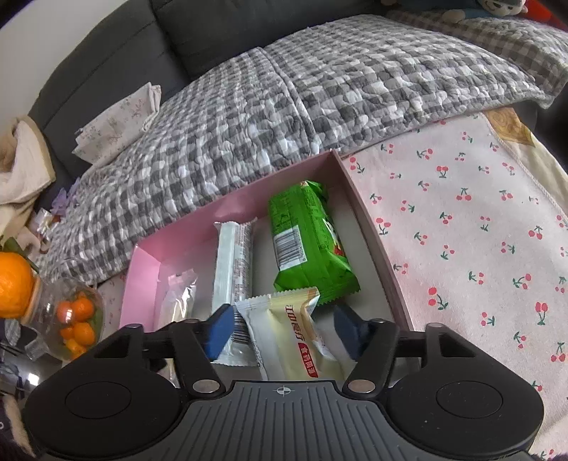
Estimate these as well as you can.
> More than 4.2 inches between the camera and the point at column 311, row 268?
yes
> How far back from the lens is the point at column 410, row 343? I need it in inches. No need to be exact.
The camera is 3 inches from the point at column 410, row 343.
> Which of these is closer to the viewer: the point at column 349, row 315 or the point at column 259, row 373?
The point at column 349, row 315, by the look of it.
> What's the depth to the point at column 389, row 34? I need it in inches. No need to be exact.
Estimated at 12 inches.
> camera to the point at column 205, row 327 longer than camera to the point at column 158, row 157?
no
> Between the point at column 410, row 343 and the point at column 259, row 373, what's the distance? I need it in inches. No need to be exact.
It's about 6 inches.
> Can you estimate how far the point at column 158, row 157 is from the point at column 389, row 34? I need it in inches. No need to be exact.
~16 inches
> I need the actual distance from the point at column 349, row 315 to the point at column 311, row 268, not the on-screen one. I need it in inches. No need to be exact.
It comes to 3 inches.
